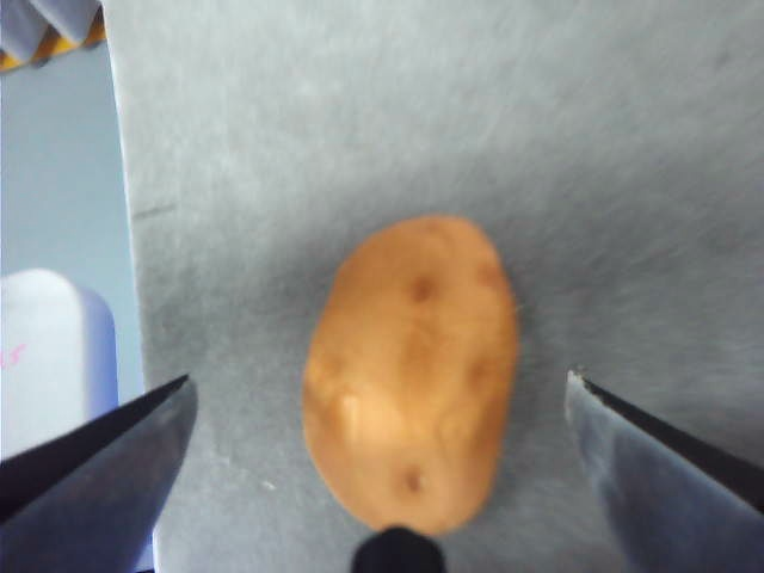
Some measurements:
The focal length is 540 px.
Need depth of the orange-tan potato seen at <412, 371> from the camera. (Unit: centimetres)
roughly 14.4 cm
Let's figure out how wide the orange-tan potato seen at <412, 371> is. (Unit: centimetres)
roughly 6.1 cm
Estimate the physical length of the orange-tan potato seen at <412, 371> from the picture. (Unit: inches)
roughly 3.7 in
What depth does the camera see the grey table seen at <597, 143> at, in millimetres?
roughly 211 mm
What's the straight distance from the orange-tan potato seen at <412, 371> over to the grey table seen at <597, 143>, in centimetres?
roughly 12.7 cm
